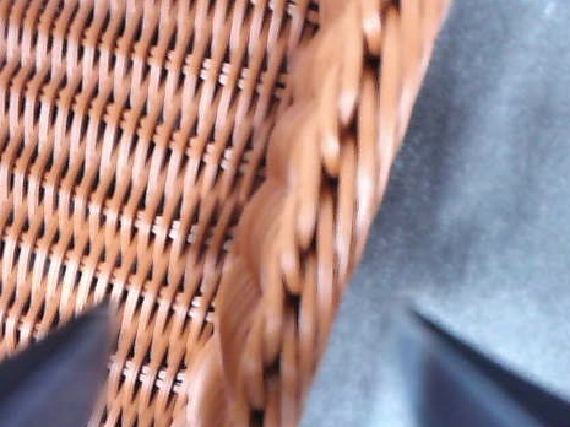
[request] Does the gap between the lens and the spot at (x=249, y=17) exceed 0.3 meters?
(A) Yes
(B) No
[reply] B
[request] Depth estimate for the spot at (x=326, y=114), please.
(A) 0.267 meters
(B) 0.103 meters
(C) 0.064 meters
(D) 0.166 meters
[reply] B
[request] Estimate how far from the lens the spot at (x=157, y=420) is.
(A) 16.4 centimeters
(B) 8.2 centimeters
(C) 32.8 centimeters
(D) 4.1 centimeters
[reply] A
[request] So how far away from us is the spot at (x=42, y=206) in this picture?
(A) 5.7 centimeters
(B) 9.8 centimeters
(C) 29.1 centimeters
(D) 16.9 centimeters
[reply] D
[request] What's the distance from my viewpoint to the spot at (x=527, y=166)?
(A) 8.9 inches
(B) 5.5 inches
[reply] B
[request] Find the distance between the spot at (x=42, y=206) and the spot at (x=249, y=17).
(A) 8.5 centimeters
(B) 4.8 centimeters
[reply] A
